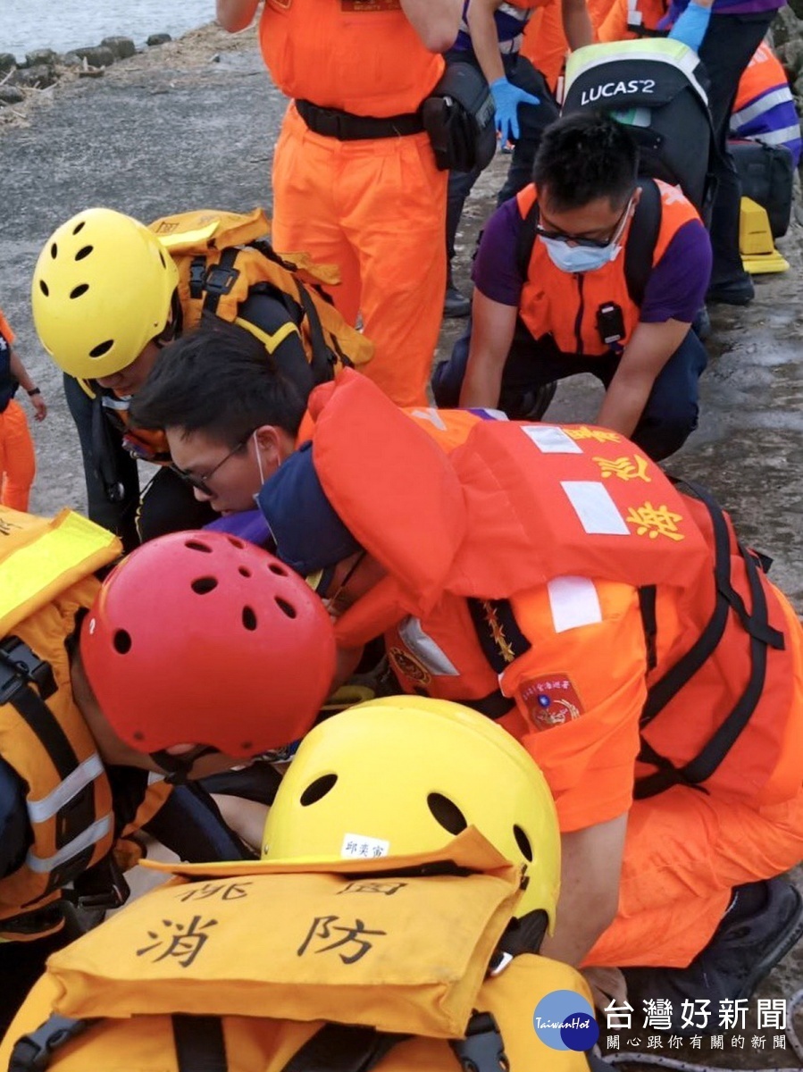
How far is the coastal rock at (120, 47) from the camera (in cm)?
1164.8
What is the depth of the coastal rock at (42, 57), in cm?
1136.7
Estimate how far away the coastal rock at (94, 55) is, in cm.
1134.4
